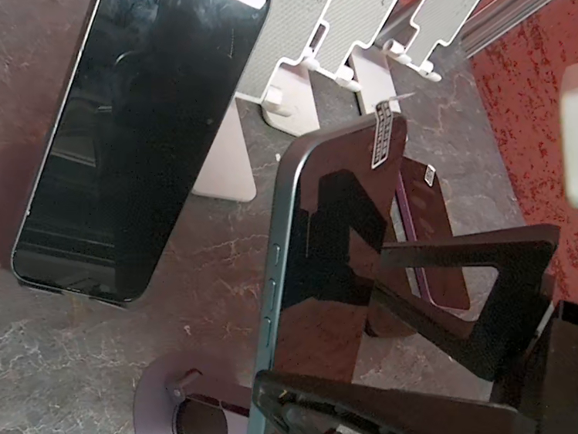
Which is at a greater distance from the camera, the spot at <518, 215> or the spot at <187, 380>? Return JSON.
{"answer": "spot at <518, 215>"}
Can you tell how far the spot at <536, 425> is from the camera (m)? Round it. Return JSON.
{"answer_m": 0.15}
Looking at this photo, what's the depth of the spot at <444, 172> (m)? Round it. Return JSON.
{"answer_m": 0.66}
